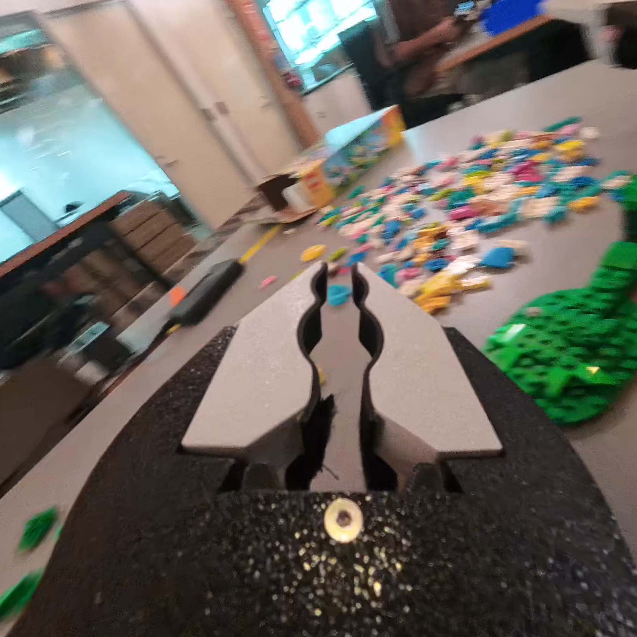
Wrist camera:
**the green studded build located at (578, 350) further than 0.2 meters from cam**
No

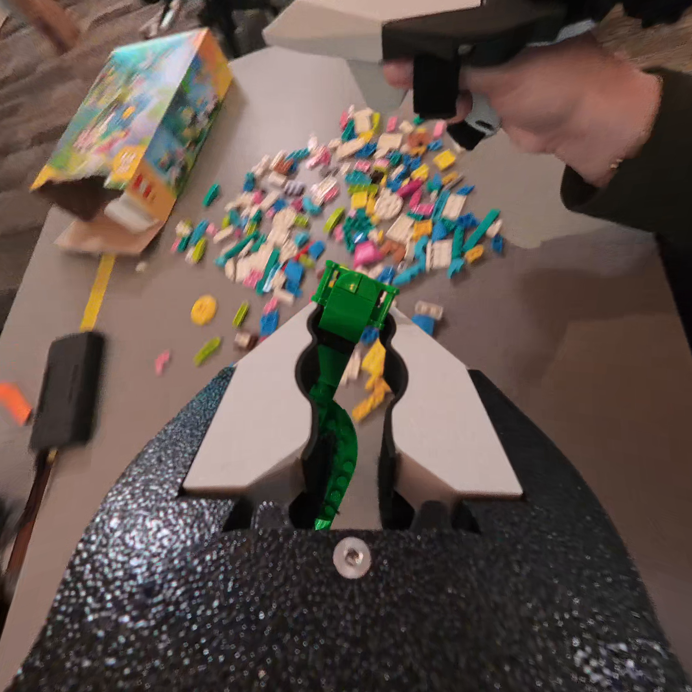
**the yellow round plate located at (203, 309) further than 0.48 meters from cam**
No

